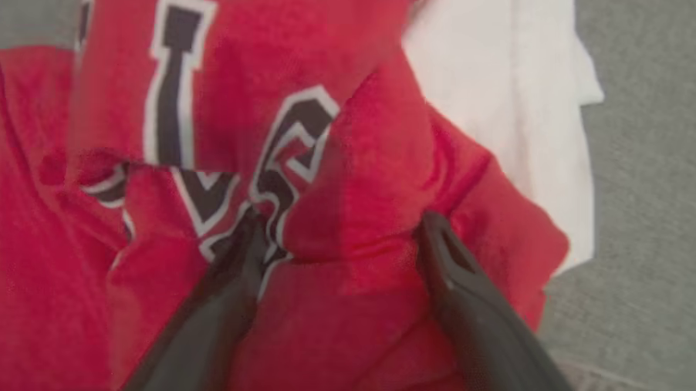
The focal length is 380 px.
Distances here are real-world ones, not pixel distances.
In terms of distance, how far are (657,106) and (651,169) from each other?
22 millimetres

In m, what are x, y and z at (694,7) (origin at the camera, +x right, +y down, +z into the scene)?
(0.126, -0.069, 0.130)

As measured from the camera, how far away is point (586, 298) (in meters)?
0.11

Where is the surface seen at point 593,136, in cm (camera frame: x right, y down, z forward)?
(7.7, -1.8, 11.7)

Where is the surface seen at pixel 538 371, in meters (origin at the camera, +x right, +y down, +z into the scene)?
(0.032, 0.029, 0.061)

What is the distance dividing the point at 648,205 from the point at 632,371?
0.05m

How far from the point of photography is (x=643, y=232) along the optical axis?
116 millimetres

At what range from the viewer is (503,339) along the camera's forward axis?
67mm

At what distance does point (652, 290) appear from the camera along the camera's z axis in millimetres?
115

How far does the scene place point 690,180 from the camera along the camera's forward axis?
121mm

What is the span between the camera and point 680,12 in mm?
129

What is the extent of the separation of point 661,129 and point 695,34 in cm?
4.2

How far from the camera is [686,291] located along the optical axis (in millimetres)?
116

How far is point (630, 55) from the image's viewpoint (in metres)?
0.12

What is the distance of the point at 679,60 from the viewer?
126mm
